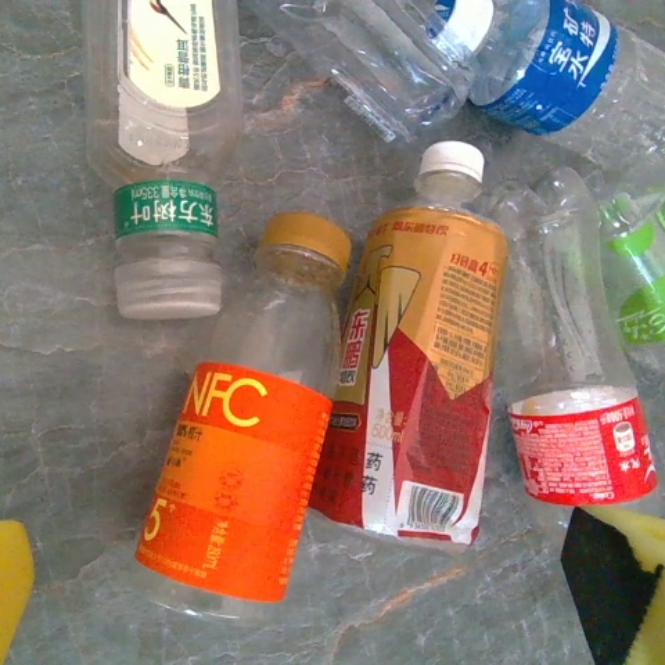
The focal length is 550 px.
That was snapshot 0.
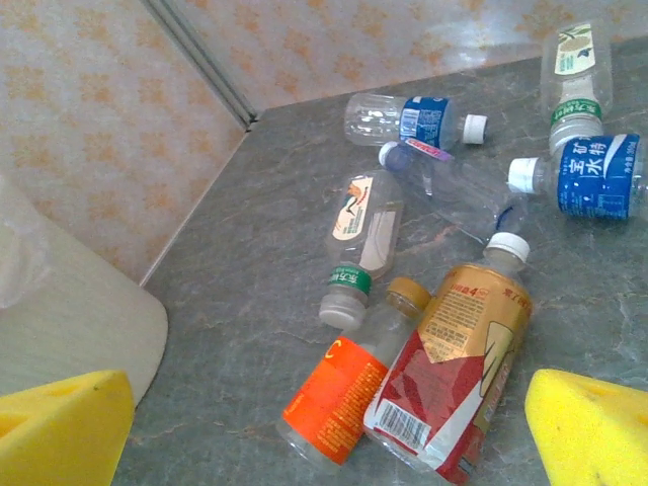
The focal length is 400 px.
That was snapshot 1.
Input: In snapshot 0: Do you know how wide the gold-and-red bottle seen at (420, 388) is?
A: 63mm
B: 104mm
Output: A
